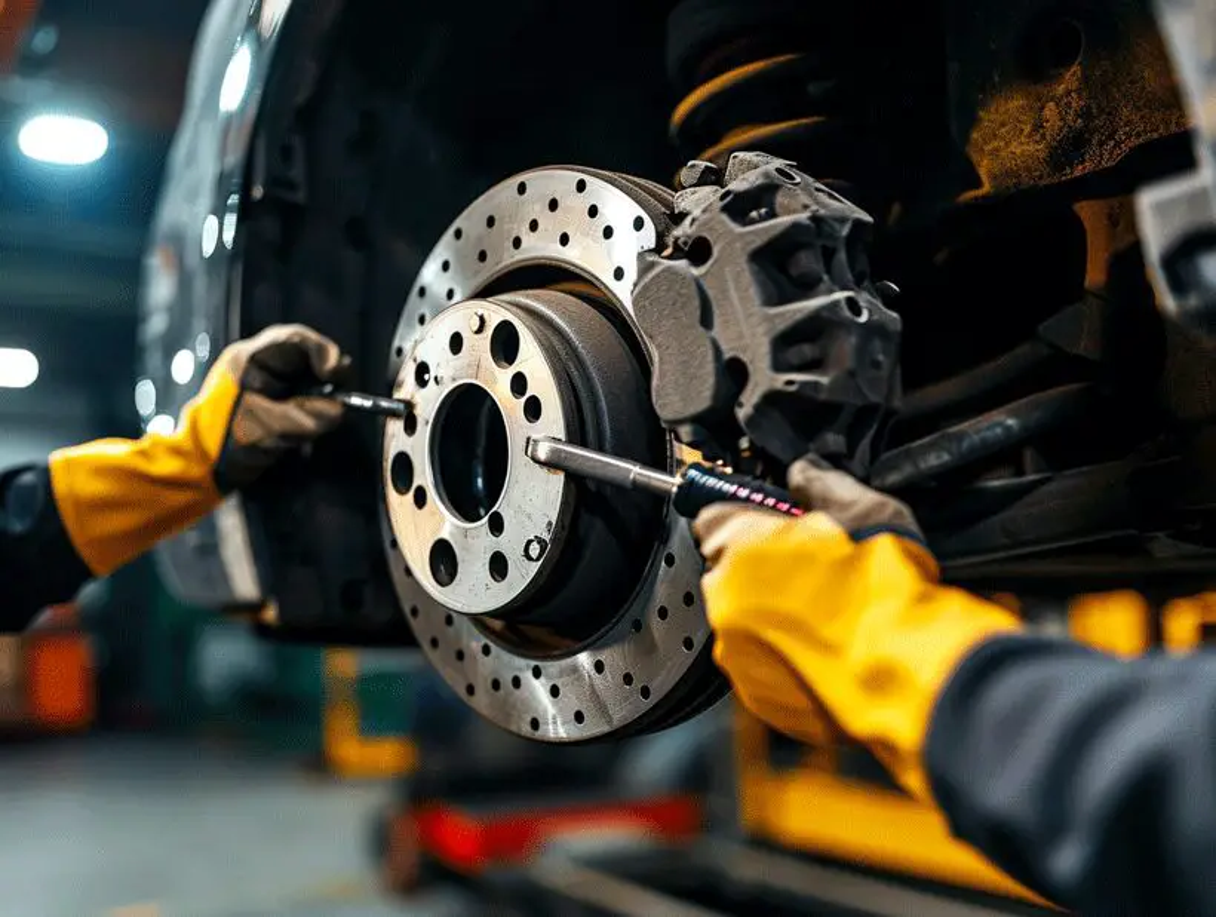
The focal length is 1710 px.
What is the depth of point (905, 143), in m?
1.03
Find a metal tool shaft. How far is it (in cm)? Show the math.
Location: (599, 466)
Edges: (527, 445), (678, 487)
Size in the image = √((678 − 527)² + (487 − 445)²) = 157 px
Real size ≈ 8.1 cm
Distance from the camera = focal length × real size ÷ size in the image = 1710 × 8.1 ÷ 157 = 88.2 cm
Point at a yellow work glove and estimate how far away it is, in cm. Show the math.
Location: (837, 616)
Edges: (724, 503), (929, 797)
Size in the image = √((929 − 724)² + (797 − 503)²) = 358 px
Real size ≈ 16.2 cm
Distance from the camera = focal length × real size ÷ size in the image = 1710 × 16.2 ÷ 358 = 77.4 cm
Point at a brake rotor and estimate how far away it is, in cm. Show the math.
Location: (515, 524)
Edges: (510, 181), (568, 738)
Size in the image = √((568 − 510)² + (738 − 181)²) = 560 px
Real size ≈ 31.6 cm
Distance from the camera = focal length × real size ÷ size in the image = 1710 × 31.6 ÷ 560 = 96.5 cm
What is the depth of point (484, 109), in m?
1.22
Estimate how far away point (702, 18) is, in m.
1.01
